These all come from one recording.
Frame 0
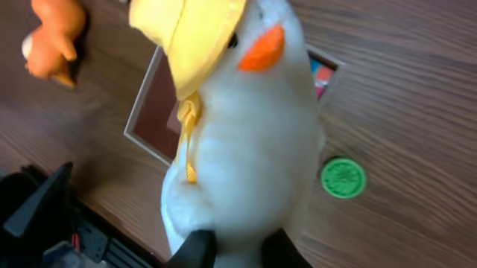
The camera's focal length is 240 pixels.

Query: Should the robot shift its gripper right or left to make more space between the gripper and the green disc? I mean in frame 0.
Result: Left
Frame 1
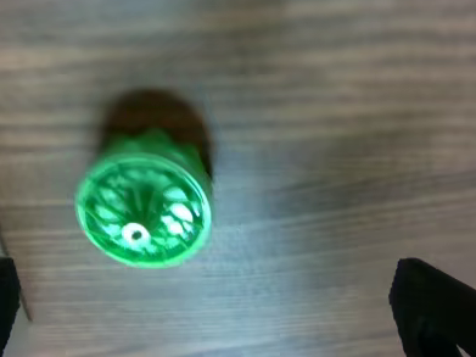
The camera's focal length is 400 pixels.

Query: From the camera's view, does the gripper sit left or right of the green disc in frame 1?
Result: Right
